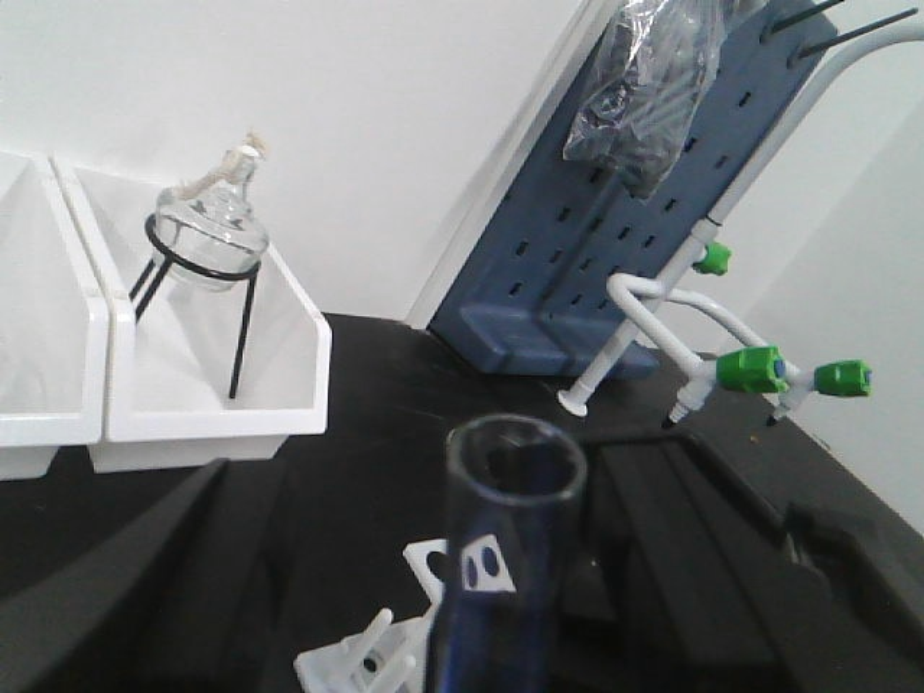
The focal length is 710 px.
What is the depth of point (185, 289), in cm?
62.8
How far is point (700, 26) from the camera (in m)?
0.750
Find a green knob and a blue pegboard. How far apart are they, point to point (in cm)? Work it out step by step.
Green knob: at (755, 368), depth: about 63.2 cm
Blue pegboard: at (527, 309), depth: about 96.2 cm
Gap in the image plane: about 17.2 cm
Depth gap = 96.2 - 63.2 = 33.0 cm
Straight-line distance = sqrt(gap in the image plane^2 + depth gap^2) = sqrt(17.2^2 + 33.0^2) = 37.2 cm
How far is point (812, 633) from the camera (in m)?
0.071
